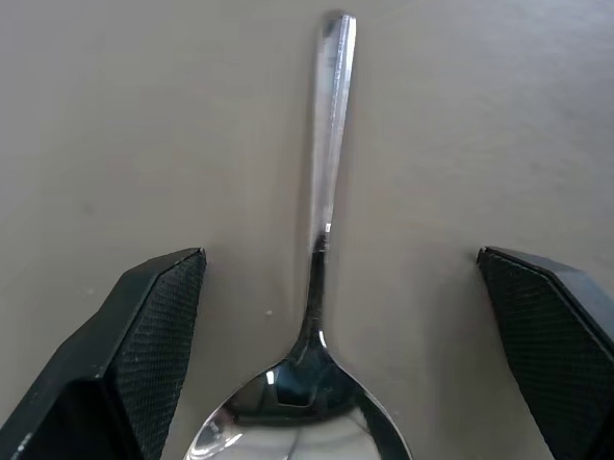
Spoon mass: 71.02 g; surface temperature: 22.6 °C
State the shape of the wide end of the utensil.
Rounded, like an oval
Between the point at (x=562, y=310) and the point at (x=476, y=116), which is further from where the shot was taken? Return JSON.
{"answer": "point at (x=476, y=116)"}
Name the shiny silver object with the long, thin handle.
It is a metal spoon.
Please compute the straight-line distance between the point at (x=497, y=303) and the spoon at (x=325, y=248). Report lengths in inches. Return JSON.
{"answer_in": 1.6}
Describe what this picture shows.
A shiny metal spoon lies on a plain greyish surface between the two black fingers of a gripper.
how far away is the point at (x=320, y=281) from the camera in this shot
Report lengths in inches. Return JSON.
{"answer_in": 4.0}
Say the depth of the spoon at (x=325, y=248). Report lengths in inches. Return JSON.
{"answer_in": 4.0}
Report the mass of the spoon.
71.02 g
